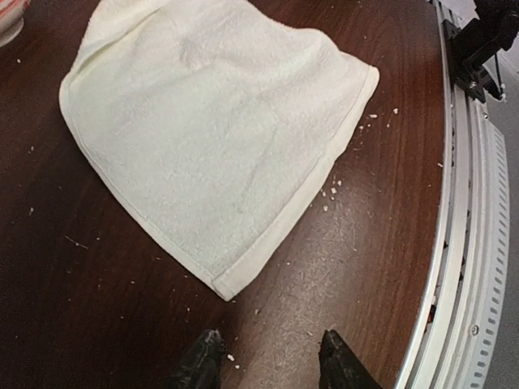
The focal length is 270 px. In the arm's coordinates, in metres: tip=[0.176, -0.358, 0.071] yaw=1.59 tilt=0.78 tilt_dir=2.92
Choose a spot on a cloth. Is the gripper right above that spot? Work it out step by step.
Cloth: pixel (213, 113)
Going straight down, the gripper lands at: (245, 325)
Gap right in the picture ≈ -0.027 m
Gap up in the picture ≈ 0.139 m
Picture right, in the arm's axes = (cos(yaw), sin(yaw)) = (cos(1.59), sin(1.59)) = (-0.019, 1.000)
Picture up, in the arm's axes = (-sin(yaw), cos(yaw)) = (-1.000, -0.019)
Move = gap right × picture right + gap up × picture up = -0.027 × (-0.019, 1.000) + 0.139 × (-1.000, -0.019) = (-0.138, -0.030) m
Target = tip + move = (0.176, -0.358) + (-0.138, -0.030) = (0.038, -0.388) m
Length of the move = √((-0.138)² + (-0.030)²) = 0.141 m
Lined up (within 0.02 m)? 0.141 ≥ 0.02, so no
